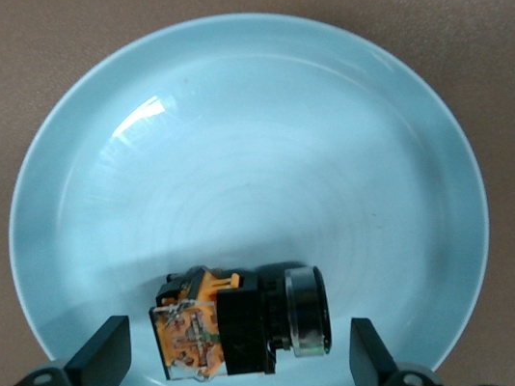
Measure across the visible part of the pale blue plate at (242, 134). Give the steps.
Physical span ≈ 18.0 cm
Edge pixels: (10, 219), (487, 219)
Span in the image = 487 − 10 = 477 px
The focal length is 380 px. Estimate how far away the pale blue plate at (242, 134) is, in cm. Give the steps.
Distance = focal length × physical span ÷ span in the image = 380 × 18.0 ÷ 477 = 14.3 cm
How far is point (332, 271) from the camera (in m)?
0.165
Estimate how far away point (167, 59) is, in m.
0.131
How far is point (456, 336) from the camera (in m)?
0.157
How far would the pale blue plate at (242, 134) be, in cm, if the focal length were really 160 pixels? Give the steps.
Distance = focal length × physical span ÷ span in the image = 160 × 18.0 ÷ 477 = 6.0 cm
